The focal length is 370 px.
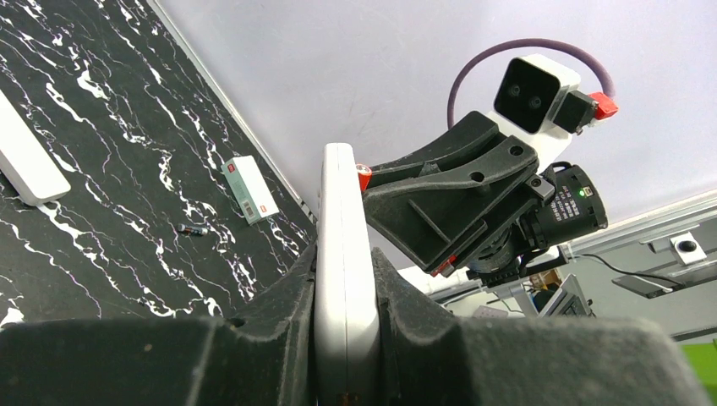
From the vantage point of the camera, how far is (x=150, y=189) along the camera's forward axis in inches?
19.03

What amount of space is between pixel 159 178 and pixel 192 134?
0.405 feet

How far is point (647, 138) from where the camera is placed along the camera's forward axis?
0.666 m

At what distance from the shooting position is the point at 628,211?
74.3cm

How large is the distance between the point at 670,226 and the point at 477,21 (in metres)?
0.557

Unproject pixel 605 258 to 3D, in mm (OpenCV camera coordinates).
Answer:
(542, 111, 772)

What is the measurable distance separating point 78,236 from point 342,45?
522mm

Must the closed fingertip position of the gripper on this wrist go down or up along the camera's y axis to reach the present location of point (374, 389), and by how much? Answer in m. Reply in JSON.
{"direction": "down", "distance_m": 0.024}

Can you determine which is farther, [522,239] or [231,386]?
[522,239]

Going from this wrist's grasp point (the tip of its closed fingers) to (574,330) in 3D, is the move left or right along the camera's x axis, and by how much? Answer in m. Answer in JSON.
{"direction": "right", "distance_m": 0.023}

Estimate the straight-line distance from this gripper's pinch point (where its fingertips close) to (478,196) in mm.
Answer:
115

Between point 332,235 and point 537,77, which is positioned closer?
point 332,235

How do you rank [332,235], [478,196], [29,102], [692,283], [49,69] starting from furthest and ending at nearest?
[692,283], [49,69], [29,102], [478,196], [332,235]

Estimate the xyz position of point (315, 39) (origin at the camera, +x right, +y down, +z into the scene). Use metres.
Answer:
(-0.068, -0.313, 0.682)

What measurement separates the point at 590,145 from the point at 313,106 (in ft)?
1.785

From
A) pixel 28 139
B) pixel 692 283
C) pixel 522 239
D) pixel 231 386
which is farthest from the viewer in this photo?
pixel 692 283

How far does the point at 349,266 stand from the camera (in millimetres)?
103

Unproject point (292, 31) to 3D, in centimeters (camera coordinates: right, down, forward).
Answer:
(-11.0, -32.8, 68.3)

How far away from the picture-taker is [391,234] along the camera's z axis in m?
0.212

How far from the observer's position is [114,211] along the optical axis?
427 mm

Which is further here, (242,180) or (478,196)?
(242,180)

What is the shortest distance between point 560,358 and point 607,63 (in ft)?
2.496

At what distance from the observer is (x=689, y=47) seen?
582 millimetres

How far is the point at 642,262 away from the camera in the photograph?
0.760 metres

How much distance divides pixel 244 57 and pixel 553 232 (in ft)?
2.154

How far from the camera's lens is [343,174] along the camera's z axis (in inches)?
5.85

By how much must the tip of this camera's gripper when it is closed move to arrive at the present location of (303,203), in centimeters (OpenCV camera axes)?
(-10.8, -2.5, 69.4)
